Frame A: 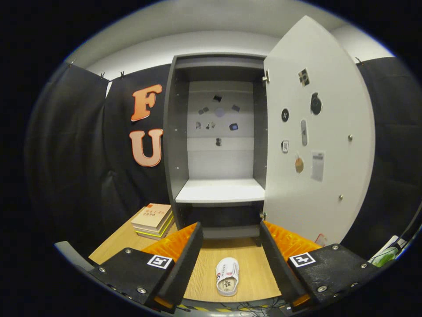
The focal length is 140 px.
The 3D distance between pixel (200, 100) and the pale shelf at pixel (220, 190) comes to 53.3 centimetres.
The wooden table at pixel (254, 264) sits 41.7 centimetres from the camera.
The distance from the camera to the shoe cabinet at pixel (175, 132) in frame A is 53.0 centimetres.
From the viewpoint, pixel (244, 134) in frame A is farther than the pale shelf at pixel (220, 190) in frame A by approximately 14.1 centimetres.
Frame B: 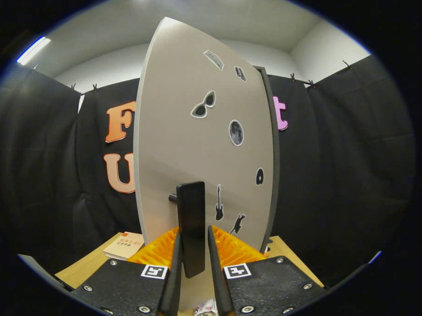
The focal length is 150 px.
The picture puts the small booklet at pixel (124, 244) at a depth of 52.4 centimetres.
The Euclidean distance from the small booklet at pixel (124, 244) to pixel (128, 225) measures 37.2 centimetres.
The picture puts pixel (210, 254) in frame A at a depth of 51.6 centimetres.
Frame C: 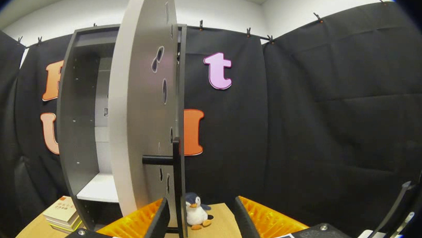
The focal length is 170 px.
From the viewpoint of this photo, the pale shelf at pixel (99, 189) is 44.6 centimetres away.
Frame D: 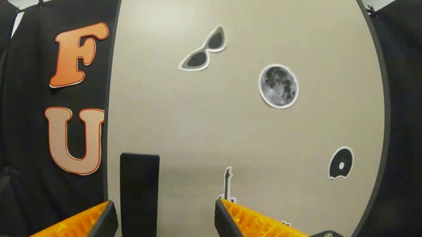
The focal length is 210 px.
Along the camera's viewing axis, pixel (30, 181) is 69.1 centimetres out.
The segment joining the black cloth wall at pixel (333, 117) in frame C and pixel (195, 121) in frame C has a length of 81.7 centimetres.
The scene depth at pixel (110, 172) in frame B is 85.9 centimetres.
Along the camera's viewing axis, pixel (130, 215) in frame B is 85.5 centimetres out.
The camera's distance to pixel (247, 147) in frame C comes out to 114.0 centimetres.
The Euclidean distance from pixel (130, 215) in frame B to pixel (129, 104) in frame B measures 89.9 centimetres.
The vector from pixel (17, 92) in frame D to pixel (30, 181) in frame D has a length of 50.1 centimetres.
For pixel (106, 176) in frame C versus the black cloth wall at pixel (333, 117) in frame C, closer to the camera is pixel (106, 176) in frame C.
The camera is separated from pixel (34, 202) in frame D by 68.6 centimetres.
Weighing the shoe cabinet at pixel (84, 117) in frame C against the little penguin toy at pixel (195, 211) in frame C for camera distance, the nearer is the shoe cabinet.
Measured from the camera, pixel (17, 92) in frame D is 70.2 centimetres away.
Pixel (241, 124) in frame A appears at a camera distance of 71.3 centimetres.
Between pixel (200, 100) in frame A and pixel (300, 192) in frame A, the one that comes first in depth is pixel (300, 192) in frame A.
